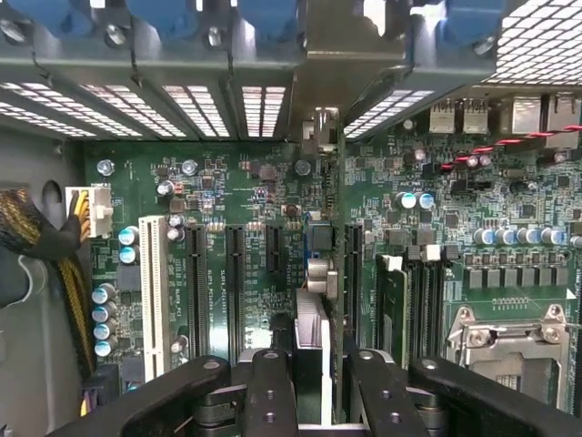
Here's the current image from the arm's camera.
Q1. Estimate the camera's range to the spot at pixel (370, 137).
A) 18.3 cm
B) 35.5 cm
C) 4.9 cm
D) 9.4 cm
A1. A)

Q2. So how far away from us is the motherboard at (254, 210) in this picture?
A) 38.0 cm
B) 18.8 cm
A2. B)

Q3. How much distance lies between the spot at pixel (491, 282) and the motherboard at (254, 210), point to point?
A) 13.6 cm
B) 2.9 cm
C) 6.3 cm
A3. A)

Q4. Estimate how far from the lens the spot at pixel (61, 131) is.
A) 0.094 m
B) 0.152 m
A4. B)

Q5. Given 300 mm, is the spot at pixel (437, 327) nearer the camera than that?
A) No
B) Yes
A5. B)

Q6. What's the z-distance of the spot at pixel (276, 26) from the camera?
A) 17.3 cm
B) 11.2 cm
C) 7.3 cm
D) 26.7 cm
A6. C)

